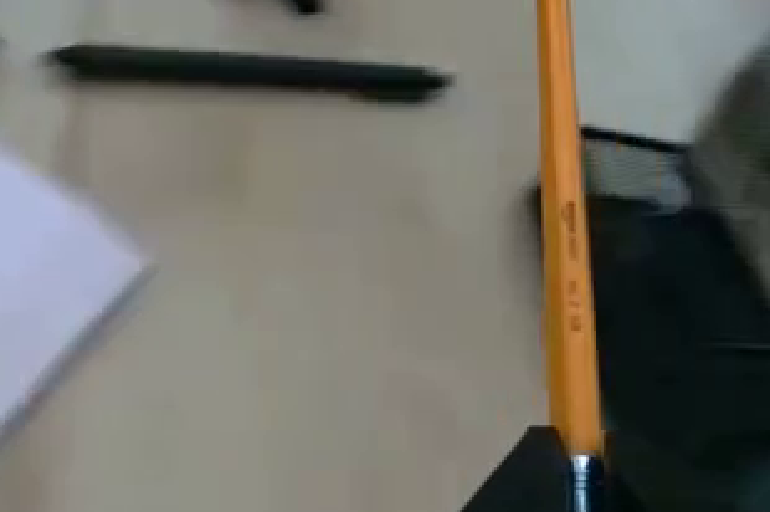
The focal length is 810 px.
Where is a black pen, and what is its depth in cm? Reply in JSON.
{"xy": [90, 60], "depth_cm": 24.1}
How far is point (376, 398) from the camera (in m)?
0.225
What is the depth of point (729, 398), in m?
0.243
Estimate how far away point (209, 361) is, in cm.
20.8
